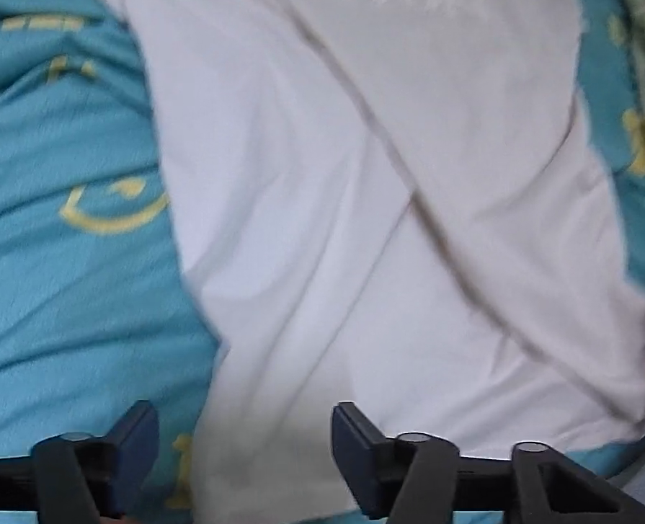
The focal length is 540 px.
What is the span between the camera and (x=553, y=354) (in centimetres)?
31.5

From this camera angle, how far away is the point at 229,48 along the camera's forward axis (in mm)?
331

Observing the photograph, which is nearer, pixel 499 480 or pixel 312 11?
pixel 499 480

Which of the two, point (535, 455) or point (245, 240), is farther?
point (245, 240)

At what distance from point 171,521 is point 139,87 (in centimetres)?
25.8

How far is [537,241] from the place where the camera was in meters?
0.34

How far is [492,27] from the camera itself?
0.42 meters

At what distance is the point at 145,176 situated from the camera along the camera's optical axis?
300 mm

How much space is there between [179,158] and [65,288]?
98 mm

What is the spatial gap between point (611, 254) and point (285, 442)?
26.6 centimetres

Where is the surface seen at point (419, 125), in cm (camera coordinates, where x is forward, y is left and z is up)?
(34.8, -6.6, 9.1)

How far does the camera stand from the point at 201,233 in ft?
0.93

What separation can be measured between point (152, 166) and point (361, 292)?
5.61 inches

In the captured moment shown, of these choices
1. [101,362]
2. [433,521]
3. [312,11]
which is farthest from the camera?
[312,11]

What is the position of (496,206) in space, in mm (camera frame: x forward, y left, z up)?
(338, -115, 36)

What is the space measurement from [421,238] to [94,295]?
0.19 m

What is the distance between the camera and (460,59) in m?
0.39

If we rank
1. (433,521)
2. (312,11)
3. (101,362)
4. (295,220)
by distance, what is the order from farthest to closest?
1. (312,11)
2. (295,220)
3. (101,362)
4. (433,521)

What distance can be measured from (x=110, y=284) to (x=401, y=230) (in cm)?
17.0

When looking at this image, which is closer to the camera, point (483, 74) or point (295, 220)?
point (295, 220)

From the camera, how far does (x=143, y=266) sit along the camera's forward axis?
28.2 centimetres

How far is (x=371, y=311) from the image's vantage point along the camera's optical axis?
0.30 meters

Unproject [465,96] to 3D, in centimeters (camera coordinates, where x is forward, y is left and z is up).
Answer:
(37.3, -10.7, 12.0)
